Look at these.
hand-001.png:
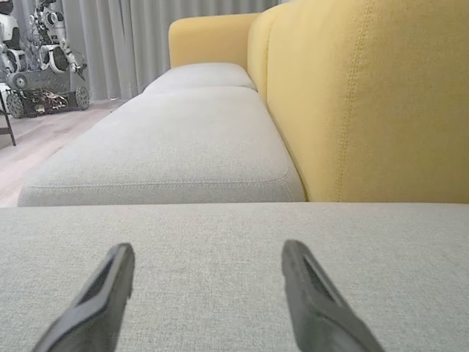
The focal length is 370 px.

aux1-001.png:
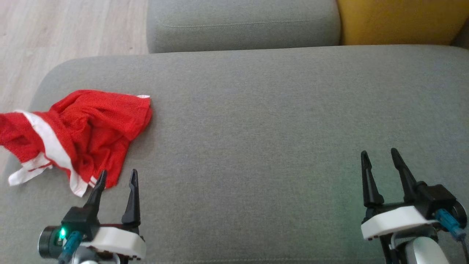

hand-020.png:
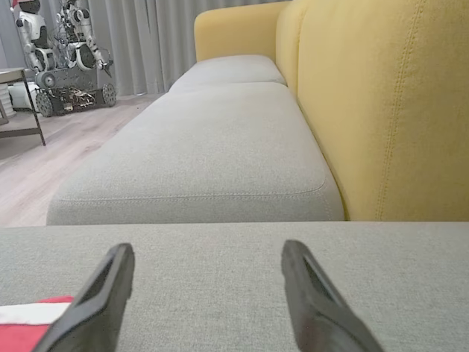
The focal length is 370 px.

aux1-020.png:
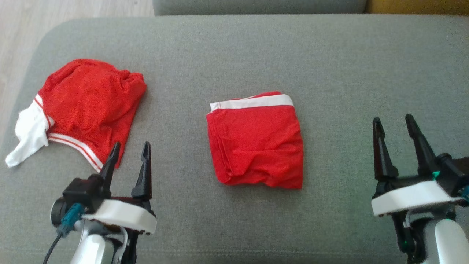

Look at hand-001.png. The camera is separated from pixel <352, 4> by 0.59 metres.
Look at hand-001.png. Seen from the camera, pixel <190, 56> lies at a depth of 2.92 metres.
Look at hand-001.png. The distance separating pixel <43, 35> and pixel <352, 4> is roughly 3.39 metres.
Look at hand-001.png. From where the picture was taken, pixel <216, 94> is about 1.37 metres away.
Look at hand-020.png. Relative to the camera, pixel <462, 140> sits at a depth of 0.52 metres.
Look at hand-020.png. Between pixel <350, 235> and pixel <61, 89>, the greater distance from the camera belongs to pixel <61, 89>.
